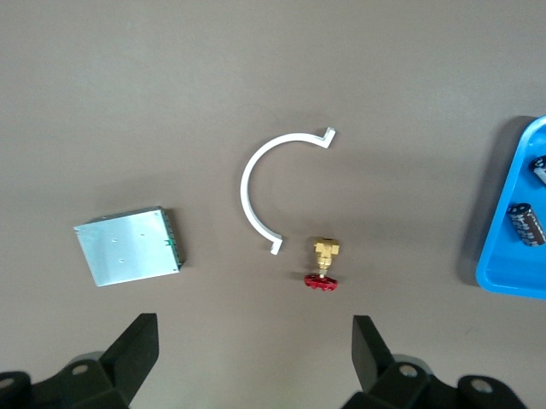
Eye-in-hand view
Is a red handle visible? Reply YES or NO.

YES

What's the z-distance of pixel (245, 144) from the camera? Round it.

47 centimeters

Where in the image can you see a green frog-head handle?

Not found

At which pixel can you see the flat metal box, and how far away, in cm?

(128, 244), 47 centimeters

